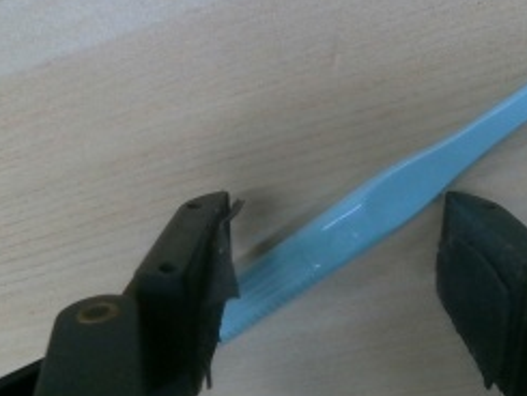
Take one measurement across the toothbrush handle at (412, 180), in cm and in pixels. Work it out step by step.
Real span ≈ 1.1 cm
Edges: (401, 163), (428, 202)
Span in the image = √((428 - 401)² + (202 - 163)²) = 47 px
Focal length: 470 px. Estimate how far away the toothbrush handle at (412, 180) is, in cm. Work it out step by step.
Distance from the camera = focal length · real span / span in the image = 470 · 1.1 / 47 = 11.0 cm
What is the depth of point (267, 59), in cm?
10.5
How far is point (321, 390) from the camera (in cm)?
13.1
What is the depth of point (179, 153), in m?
0.115
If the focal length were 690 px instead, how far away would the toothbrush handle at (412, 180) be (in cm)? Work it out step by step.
Distance from the camera = focal length · real span / span in the image = 690 · 1.1 / 47 = 16.1 cm
